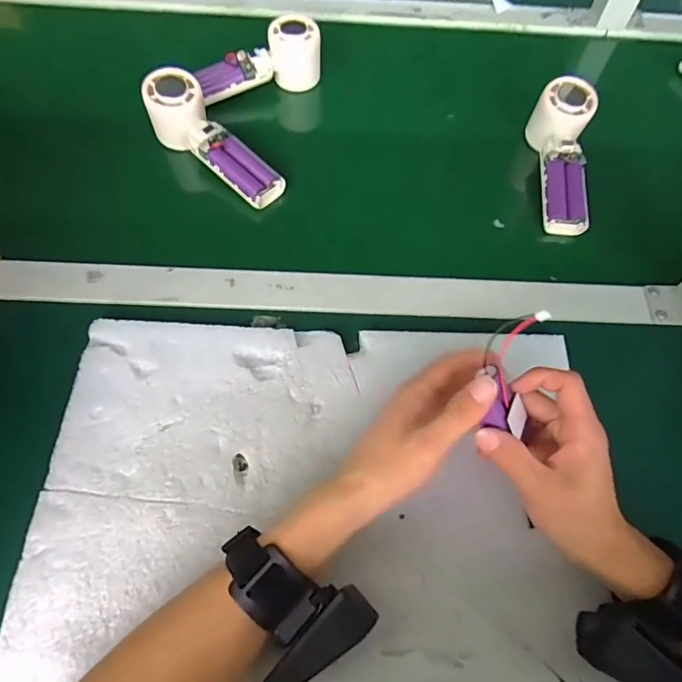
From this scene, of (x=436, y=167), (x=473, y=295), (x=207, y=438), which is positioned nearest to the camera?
(x=207, y=438)

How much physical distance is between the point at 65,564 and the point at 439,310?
1.155ft

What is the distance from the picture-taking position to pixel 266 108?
578 millimetres

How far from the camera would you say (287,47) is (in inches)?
20.84

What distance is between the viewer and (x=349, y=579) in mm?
312

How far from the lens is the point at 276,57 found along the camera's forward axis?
53.6 centimetres

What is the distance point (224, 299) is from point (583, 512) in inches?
12.86

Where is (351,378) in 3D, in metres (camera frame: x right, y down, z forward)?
(0.008, 0.031, 0.381)

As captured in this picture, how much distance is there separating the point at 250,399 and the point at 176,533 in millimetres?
110

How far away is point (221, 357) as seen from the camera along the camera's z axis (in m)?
0.389

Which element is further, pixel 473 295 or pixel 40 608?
pixel 473 295

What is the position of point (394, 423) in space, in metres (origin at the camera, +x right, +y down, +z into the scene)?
(0.034, 0.053, 0.294)

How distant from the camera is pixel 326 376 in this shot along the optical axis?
1.253 ft

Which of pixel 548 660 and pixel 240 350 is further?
pixel 240 350

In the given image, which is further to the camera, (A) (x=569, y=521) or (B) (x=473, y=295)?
(B) (x=473, y=295)

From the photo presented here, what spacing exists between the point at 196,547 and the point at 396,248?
43.0 centimetres

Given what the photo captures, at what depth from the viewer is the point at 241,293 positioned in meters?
0.432

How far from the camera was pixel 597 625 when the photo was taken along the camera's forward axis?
27.8 centimetres

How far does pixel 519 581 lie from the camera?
1.049 ft

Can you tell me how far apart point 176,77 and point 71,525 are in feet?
1.376

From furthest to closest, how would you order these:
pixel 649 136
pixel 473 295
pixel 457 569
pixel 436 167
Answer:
pixel 649 136, pixel 436 167, pixel 473 295, pixel 457 569

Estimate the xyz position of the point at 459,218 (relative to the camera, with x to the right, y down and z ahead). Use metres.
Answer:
(0.142, -0.147, 0.565)

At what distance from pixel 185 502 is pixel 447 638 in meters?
0.202
